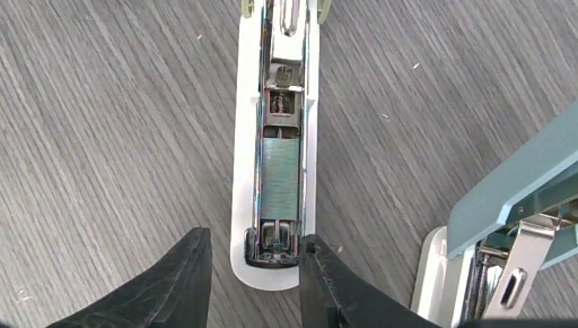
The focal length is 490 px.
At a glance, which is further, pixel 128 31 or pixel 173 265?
pixel 128 31

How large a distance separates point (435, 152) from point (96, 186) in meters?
0.128

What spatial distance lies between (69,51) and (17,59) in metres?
0.019

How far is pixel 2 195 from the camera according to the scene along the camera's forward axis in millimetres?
168

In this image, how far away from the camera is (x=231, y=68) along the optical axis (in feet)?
0.613

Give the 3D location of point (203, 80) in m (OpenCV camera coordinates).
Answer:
(-0.032, -0.031, 0.185)

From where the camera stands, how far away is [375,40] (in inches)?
7.77

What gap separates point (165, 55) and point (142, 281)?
4.25 inches

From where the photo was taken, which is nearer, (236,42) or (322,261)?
(322,261)

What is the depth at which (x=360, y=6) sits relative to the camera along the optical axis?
199 mm

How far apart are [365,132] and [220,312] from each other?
0.283 feet

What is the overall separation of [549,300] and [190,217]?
0.459 feet

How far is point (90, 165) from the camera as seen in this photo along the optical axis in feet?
0.570

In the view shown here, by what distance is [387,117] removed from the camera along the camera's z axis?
0.193 m

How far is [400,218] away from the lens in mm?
186

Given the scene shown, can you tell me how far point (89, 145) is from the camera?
17.5 centimetres

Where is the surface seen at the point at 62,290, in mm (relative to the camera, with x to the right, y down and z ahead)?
(-80, 44, 165)

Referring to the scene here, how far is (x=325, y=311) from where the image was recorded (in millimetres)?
85

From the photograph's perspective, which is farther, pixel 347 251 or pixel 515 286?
pixel 347 251

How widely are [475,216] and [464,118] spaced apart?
5.8 centimetres

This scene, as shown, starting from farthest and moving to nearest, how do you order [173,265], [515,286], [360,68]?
[360,68]
[515,286]
[173,265]

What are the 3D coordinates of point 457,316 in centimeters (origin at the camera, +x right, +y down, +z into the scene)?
(5.3, 4.8, 15.4)

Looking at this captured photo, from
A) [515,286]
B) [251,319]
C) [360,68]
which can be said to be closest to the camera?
[515,286]
